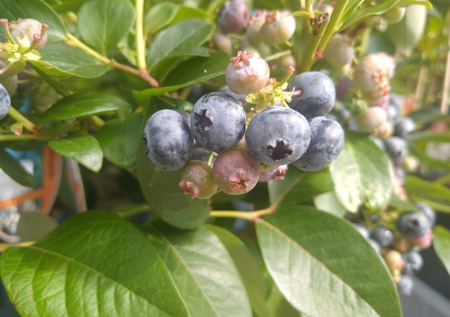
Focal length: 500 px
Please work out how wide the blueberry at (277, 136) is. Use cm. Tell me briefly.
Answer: 1.5 cm
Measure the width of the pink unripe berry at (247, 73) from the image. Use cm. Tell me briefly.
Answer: Best guess: 1.1 cm.
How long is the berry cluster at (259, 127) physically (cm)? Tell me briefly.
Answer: Somewhere around 4.7 cm.
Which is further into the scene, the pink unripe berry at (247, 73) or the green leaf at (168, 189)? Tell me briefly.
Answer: The farther one is the green leaf.
